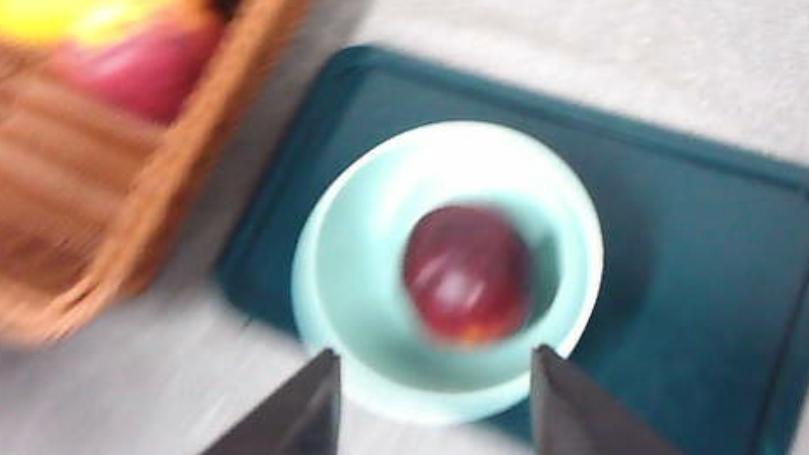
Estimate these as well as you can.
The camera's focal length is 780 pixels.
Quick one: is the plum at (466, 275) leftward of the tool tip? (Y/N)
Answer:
N.
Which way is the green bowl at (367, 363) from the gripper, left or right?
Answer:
left
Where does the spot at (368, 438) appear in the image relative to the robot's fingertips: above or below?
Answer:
Below.
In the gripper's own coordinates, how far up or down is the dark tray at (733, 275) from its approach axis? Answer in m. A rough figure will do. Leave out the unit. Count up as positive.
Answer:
-0.09
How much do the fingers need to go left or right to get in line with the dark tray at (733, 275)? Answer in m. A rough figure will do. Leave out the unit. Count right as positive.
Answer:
0.13
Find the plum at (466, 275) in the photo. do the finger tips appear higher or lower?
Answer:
Lower.
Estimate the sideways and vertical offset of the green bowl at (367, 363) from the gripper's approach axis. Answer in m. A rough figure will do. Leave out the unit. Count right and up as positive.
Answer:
-0.03, -0.11
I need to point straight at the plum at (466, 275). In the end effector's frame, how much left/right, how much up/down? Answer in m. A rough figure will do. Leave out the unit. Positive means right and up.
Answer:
0.01, -0.07
